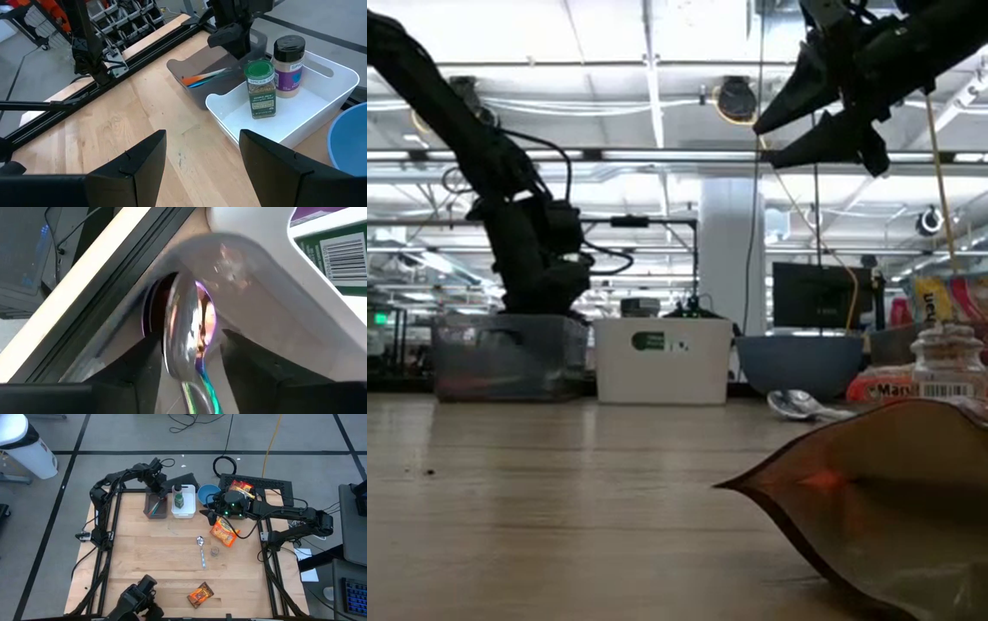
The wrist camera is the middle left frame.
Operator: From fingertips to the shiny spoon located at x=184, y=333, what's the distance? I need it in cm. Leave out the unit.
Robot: 0.4
